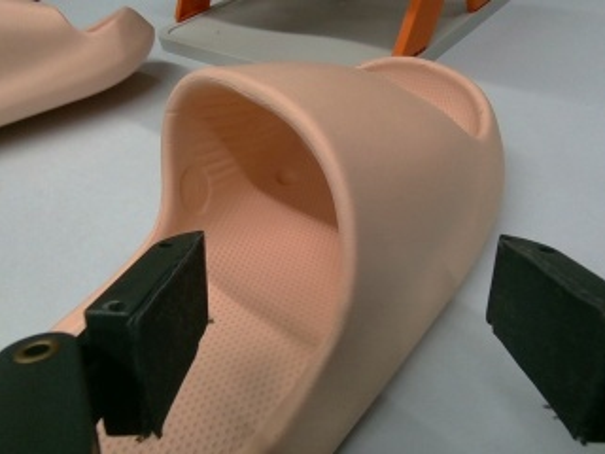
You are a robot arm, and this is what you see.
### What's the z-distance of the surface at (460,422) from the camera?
12.2cm.

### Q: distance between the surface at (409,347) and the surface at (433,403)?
1.9cm.

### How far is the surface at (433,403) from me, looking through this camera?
12.7cm.

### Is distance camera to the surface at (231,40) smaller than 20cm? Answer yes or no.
No.

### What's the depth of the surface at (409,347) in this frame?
12.9cm.

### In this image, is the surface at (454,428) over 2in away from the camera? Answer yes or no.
Yes.

